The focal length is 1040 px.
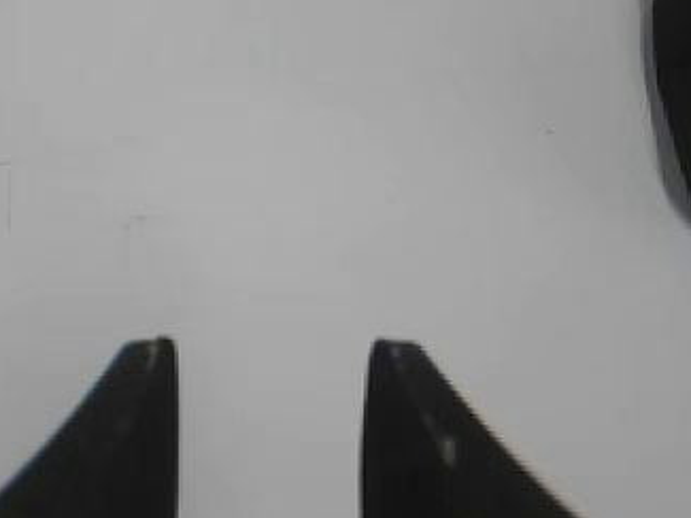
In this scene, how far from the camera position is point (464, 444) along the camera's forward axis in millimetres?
96

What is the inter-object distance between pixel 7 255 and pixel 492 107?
185mm

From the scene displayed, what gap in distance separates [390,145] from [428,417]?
0.285 m

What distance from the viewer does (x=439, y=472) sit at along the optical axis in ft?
0.302

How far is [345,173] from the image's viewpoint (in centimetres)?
36.9

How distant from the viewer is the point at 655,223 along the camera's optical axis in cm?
37.2

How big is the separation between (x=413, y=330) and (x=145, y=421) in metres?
0.242

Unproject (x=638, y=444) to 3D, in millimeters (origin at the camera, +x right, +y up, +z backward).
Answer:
(84, -53, -319)

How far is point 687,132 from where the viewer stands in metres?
0.373

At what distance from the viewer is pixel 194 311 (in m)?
0.332

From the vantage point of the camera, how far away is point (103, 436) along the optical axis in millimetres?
93

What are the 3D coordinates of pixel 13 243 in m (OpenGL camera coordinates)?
(-0.110, 0.005, -0.341)

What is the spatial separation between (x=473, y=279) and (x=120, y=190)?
123mm

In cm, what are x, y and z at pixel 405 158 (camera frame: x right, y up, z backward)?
(2.1, 3.6, -37.7)

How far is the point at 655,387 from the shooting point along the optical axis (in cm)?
33.3

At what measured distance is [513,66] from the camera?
408mm
